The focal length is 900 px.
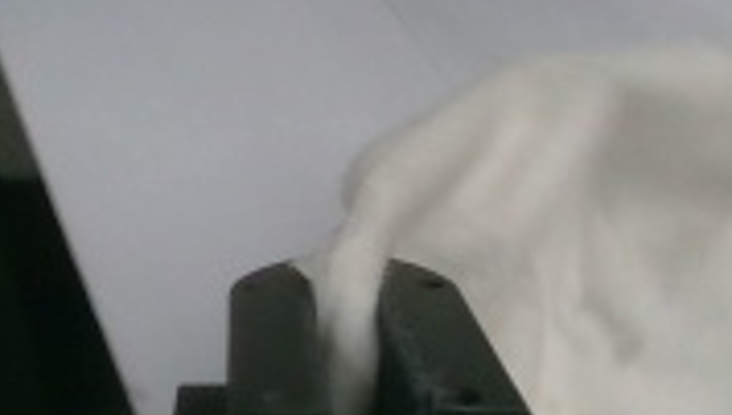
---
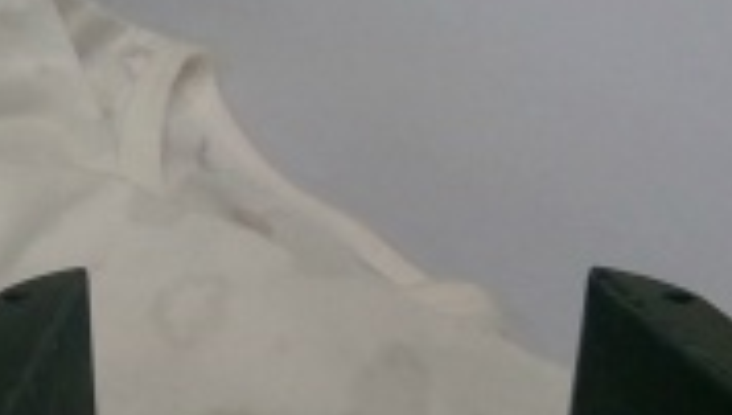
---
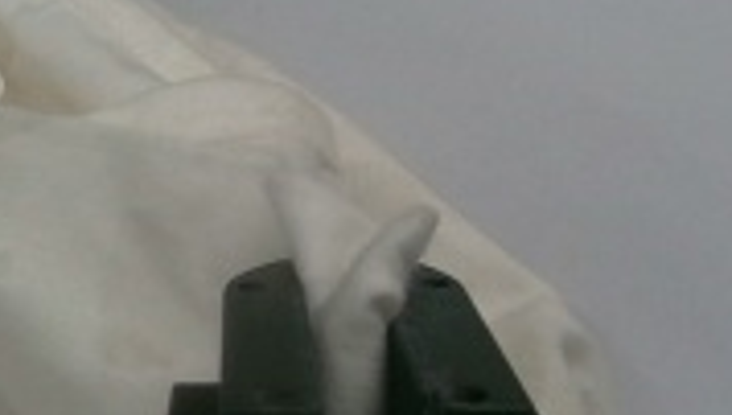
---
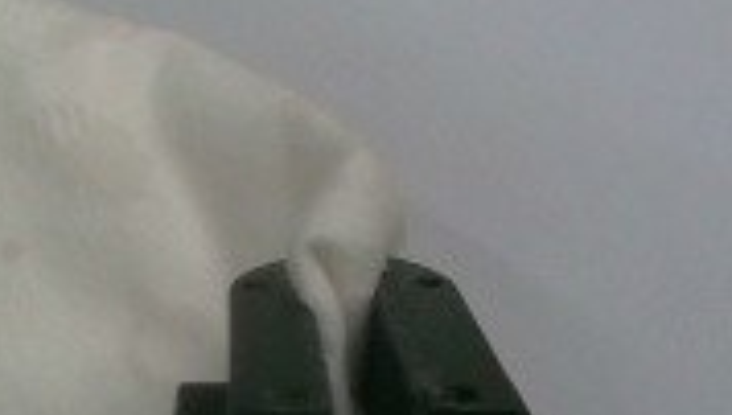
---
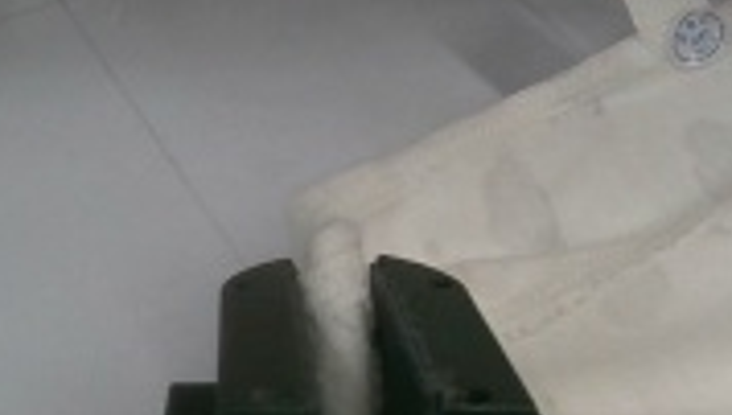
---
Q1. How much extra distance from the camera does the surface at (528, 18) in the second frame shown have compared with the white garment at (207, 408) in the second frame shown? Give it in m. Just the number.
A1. 0.101

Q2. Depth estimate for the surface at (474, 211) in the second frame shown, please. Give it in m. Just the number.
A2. 0.228

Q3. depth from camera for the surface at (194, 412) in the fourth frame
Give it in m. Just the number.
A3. 0.082

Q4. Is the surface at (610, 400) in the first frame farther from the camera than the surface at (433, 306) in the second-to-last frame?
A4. Yes

